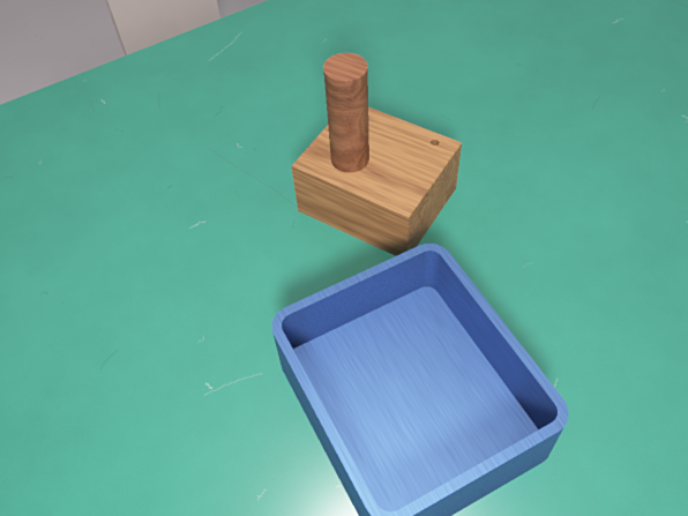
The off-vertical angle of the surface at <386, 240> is 0°.
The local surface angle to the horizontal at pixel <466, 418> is 0°.
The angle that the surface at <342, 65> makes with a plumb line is 90°.
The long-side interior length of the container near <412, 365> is 0.100 meters.
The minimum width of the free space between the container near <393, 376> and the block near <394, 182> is 0.017 meters.
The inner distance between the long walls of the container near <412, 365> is 0.085 meters.
